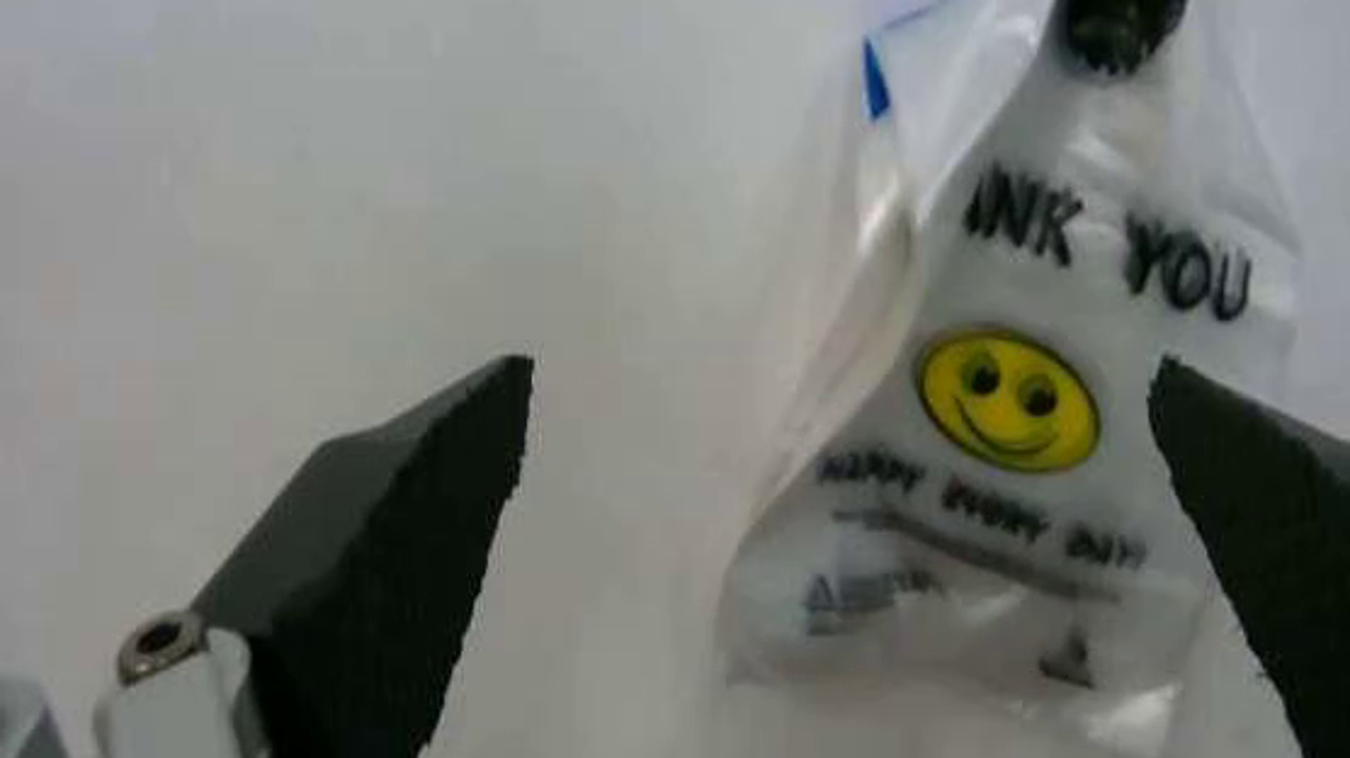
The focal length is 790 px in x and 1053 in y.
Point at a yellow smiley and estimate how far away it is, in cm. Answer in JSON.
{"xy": [996, 389], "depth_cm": 48.6}
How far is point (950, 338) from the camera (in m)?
0.482
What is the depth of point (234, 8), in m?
0.371
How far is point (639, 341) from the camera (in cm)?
45.9
